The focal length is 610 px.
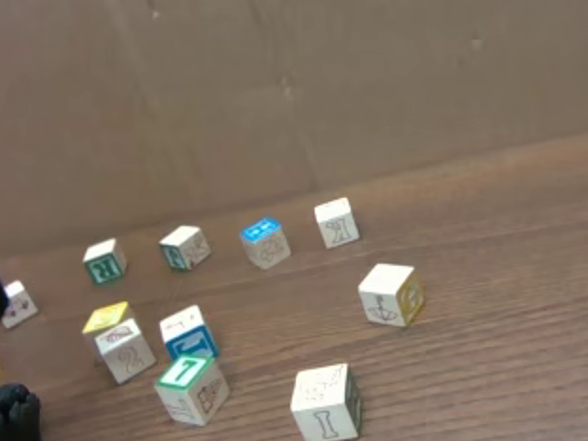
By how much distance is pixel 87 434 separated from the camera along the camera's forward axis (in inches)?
17.01

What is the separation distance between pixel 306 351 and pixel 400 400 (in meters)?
0.089

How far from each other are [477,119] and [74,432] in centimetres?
44.0

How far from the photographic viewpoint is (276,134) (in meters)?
0.649

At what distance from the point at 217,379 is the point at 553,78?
16.12 inches

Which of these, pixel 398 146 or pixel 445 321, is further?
pixel 398 146

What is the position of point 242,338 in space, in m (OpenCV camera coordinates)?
(-0.037, 0.087, 0.466)

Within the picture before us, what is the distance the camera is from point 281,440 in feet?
1.184

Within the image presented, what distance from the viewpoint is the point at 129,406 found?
443 mm

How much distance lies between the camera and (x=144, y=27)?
2.041 ft

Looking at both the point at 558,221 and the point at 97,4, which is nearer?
the point at 558,221

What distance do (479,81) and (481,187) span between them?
4.31 inches

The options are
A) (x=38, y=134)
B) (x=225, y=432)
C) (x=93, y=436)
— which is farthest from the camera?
(x=38, y=134)

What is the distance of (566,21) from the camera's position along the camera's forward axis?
0.530m

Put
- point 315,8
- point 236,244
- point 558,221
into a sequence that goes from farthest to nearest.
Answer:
1. point 236,244
2. point 315,8
3. point 558,221

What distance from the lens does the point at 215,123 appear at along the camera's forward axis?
2.162ft

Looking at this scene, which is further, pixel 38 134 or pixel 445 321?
pixel 38 134

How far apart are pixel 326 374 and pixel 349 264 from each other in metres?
0.167

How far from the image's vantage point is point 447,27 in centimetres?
55.7

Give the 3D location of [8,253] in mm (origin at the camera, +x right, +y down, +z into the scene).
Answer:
(-357, 40, 817)

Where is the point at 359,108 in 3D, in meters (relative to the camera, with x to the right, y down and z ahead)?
(0.068, -0.114, 0.615)

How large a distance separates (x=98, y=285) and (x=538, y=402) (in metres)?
0.454

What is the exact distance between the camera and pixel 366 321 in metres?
0.431
